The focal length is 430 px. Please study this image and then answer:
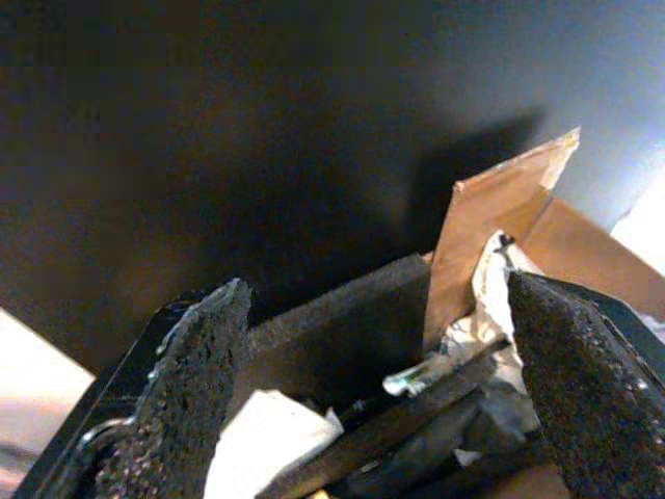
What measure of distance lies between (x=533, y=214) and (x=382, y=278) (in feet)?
0.640

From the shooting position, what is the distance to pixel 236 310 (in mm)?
99

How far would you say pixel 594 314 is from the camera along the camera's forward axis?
76mm

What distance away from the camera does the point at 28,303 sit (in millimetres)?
214

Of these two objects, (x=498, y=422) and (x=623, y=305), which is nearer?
(x=623, y=305)

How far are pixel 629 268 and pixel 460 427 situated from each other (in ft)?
0.726

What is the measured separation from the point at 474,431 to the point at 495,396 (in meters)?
0.038

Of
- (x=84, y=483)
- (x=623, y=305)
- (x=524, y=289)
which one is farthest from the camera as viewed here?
(x=524, y=289)

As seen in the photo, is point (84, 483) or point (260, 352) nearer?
point (84, 483)

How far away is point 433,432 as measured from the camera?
1.299 feet

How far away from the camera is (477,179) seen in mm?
321

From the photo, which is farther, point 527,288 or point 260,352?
point 260,352

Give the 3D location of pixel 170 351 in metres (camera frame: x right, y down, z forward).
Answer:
(-0.027, 0.017, 0.068)

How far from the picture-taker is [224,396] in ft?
0.301

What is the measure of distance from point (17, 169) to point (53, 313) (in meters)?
0.092

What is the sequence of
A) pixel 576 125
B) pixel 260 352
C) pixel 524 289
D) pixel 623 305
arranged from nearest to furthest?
pixel 623 305 < pixel 524 289 < pixel 260 352 < pixel 576 125

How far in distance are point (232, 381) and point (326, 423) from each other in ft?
0.938

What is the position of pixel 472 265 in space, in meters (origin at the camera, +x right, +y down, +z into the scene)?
(0.139, 0.018, 0.436)

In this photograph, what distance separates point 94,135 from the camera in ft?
0.577

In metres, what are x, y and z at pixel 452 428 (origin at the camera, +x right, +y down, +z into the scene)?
(0.107, 0.167, 0.391)

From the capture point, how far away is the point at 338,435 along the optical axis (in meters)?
0.354

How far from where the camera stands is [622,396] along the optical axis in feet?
0.205

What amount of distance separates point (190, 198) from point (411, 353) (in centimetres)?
32.7
